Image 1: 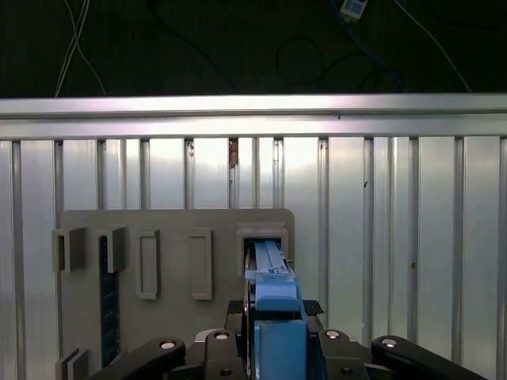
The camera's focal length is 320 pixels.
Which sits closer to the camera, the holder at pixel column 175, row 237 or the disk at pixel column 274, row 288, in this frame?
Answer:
The disk
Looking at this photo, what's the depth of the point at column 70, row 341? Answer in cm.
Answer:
28.1 cm
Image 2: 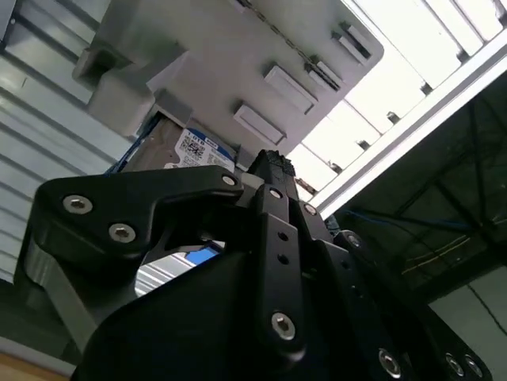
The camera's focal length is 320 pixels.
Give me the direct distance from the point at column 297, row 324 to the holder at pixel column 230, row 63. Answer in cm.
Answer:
27.2 cm
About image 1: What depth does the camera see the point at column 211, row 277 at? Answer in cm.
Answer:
26.5 cm
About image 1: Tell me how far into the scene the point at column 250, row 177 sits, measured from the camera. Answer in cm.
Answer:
28.0 cm
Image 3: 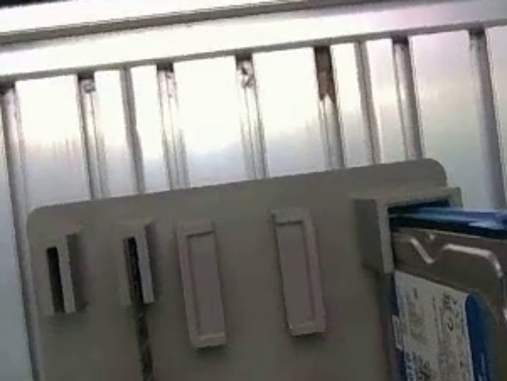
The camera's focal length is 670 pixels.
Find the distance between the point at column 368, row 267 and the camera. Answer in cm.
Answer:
33.0 cm
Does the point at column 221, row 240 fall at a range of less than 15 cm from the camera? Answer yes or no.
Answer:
No
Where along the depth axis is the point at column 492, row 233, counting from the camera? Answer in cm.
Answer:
20.9 cm
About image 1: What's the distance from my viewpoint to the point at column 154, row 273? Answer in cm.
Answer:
26.7 cm
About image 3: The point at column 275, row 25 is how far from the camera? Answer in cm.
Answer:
33.8 cm
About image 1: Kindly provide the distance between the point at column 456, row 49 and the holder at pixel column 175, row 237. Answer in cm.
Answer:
123.7 cm
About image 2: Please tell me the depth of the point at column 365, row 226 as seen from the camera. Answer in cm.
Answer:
139.4 cm
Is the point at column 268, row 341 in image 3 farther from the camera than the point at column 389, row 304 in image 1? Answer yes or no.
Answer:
Yes
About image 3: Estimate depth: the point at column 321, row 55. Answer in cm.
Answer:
34.3 cm
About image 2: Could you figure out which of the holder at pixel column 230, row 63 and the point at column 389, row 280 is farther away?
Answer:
The holder at pixel column 230, row 63
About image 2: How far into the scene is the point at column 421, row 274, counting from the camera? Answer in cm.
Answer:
156.3 cm
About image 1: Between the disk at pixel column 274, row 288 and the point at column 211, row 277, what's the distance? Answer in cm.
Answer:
14.5 cm
